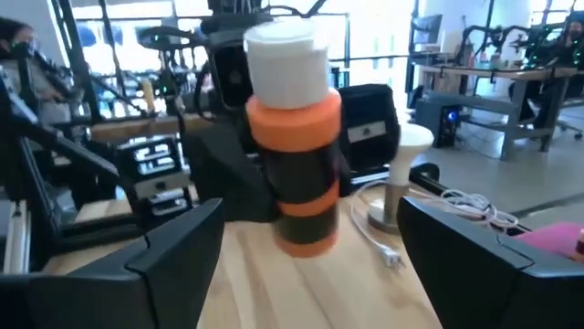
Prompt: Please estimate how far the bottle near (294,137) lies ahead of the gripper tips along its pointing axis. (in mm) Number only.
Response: 8

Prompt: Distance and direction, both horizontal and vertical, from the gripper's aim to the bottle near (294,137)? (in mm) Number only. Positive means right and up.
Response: [-9, +26]

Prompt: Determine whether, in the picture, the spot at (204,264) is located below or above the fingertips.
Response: below

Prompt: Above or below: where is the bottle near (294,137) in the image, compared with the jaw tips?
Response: above

